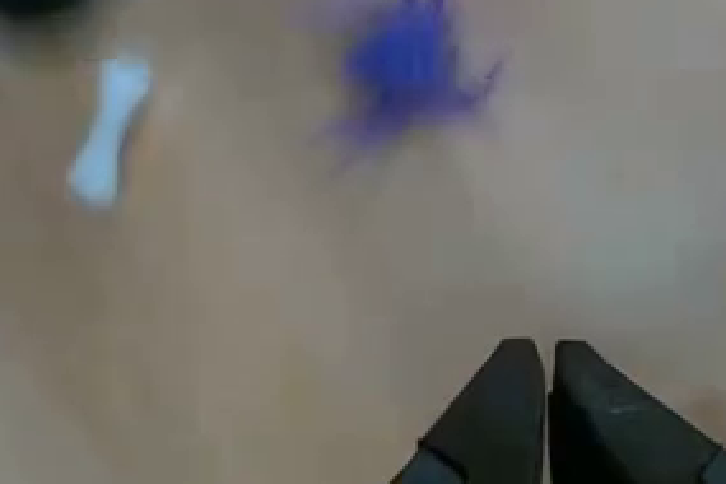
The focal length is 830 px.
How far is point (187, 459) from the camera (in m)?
0.142
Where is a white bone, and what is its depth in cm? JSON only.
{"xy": [108, 131], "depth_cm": 14.8}
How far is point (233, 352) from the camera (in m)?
0.138
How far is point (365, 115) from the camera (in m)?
0.128
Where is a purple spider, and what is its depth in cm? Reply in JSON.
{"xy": [411, 49], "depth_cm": 12.5}
